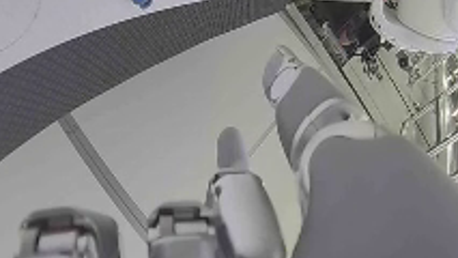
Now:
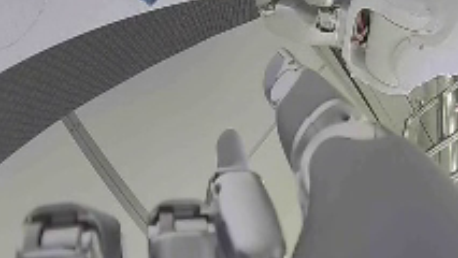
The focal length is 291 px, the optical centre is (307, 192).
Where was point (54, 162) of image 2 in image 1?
[51, 163]
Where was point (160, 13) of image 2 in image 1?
[154, 17]
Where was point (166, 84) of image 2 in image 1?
[163, 87]
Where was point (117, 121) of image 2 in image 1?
[113, 123]
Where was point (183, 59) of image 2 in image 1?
[180, 62]
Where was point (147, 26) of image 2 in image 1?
[141, 30]
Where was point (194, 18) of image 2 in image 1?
[189, 21]
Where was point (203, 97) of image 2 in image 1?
[199, 100]
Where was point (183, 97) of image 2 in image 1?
[180, 100]
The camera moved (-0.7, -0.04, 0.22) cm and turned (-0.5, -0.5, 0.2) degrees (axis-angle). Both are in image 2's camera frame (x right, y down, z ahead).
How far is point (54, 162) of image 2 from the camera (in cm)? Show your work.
Same point in image 1: (51, 163)
Lens distortion: too large to triangulate
Estimated depth ≈ 76.9 cm
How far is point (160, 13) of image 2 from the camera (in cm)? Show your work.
Same point in image 1: (154, 17)
Lens distortion: too large to triangulate
Estimated depth ≈ 32.7 cm
